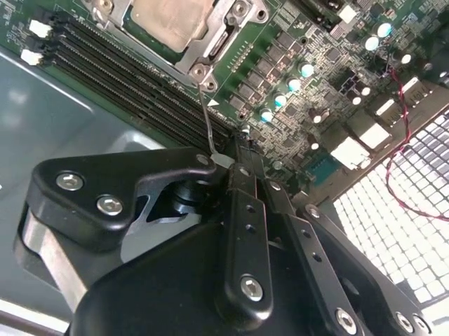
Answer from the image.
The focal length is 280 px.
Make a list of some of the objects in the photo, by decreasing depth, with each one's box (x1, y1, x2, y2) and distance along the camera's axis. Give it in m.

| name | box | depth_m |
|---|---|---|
| green computer motherboard | [0, 0, 448, 189] | 0.192 |
| black RAM slot | [58, 18, 230, 137] | 0.181 |

